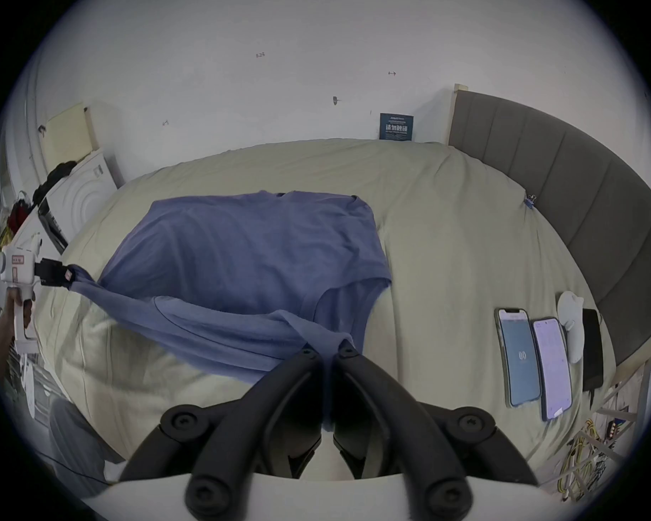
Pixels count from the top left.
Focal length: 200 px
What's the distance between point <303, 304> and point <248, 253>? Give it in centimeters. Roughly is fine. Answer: It's about 13 centimeters.
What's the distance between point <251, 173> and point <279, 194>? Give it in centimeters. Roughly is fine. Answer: It's about 24 centimeters.
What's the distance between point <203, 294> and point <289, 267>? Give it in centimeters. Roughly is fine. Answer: It's about 14 centimeters.
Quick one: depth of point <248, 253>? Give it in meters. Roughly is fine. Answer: It's about 0.31 meters away.
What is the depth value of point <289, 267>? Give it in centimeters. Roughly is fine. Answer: 29 centimeters, roughly.
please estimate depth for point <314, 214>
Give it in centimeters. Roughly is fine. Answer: That's 35 centimeters.
